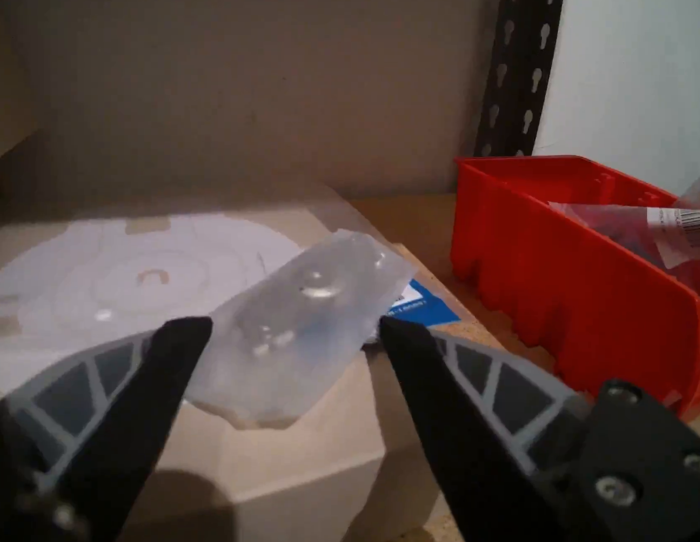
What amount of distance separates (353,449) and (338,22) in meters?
0.312

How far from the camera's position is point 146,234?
184 mm

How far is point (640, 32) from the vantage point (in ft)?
1.321

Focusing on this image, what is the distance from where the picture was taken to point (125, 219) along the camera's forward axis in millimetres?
195

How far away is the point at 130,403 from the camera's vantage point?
0.249ft

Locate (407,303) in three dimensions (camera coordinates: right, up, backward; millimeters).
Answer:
(19, -11, -139)

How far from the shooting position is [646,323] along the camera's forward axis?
0.469 ft

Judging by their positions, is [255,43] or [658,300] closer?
[658,300]

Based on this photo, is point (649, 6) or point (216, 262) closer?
point (216, 262)

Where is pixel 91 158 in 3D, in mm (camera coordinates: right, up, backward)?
(-207, 88, -289)

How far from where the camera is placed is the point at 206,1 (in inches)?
10.21

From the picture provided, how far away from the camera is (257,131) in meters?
0.325

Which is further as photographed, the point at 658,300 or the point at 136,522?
the point at 658,300

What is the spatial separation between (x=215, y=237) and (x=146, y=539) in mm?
132

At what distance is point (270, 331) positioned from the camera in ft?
0.377

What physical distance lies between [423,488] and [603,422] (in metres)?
0.063

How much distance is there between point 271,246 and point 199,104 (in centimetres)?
18.4

